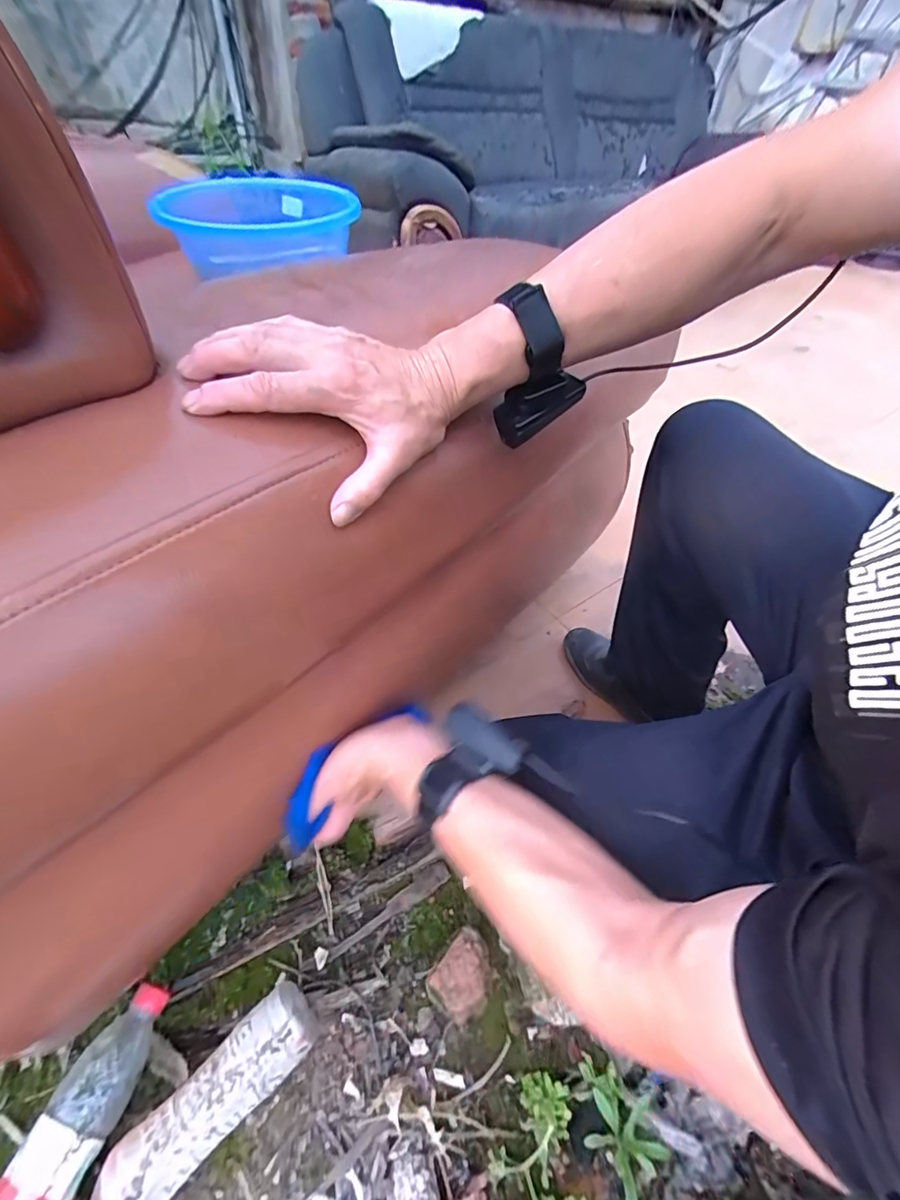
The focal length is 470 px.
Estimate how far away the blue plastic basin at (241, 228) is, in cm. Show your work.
Edge pixels: (157, 224), (358, 199)
True size ≈ 34.5 cm
Size in the image = √((358 - 157)² + (224 - 199)²) = 203 px
Distance from the camera = focal length · true size / size in the image = 470 · 34.5 / 203 = 79.9 cm
